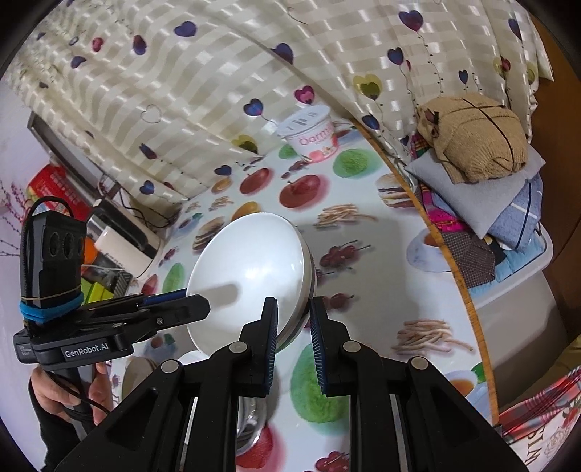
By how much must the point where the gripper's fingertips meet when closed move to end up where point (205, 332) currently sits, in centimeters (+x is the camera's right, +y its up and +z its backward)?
(-6.8, -3.2, -3.0)

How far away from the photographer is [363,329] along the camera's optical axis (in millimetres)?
212

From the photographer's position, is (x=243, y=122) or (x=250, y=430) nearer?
(x=250, y=430)

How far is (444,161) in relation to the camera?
16.14 inches

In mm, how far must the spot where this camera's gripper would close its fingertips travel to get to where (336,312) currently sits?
126

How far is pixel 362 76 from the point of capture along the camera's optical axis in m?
0.392

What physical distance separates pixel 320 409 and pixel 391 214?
24.8 cm

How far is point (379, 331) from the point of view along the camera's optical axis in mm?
202

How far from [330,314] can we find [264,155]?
1.549ft

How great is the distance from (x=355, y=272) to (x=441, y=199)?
39.7 centimetres

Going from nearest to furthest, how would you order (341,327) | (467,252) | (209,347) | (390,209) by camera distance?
(341,327)
(209,347)
(390,209)
(467,252)

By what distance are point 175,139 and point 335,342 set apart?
56.7cm

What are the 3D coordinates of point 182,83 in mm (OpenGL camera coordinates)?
(-254, 385, -375)

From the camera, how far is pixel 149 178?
21.39 inches

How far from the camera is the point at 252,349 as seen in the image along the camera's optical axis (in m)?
0.080

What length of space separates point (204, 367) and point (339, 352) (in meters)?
0.050

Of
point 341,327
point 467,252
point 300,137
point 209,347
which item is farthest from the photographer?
point 467,252

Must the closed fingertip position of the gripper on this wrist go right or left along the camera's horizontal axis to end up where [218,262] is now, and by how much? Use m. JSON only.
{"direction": "left", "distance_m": 0.063}

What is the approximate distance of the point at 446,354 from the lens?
0.500ft

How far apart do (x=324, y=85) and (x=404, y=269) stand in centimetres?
37.4

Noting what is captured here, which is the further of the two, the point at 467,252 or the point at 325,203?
the point at 467,252

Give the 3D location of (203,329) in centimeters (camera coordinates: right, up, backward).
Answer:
(-6.9, -6.6, -16.1)

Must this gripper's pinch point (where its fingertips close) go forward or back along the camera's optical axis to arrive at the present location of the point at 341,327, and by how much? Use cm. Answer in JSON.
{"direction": "back", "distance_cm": 3.6}

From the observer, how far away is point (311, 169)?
42.5 cm

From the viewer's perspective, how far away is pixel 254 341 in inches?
3.29

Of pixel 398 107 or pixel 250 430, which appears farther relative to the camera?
pixel 398 107

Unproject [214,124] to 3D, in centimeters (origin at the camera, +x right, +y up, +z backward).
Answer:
(-18.8, 30.4, -47.5)
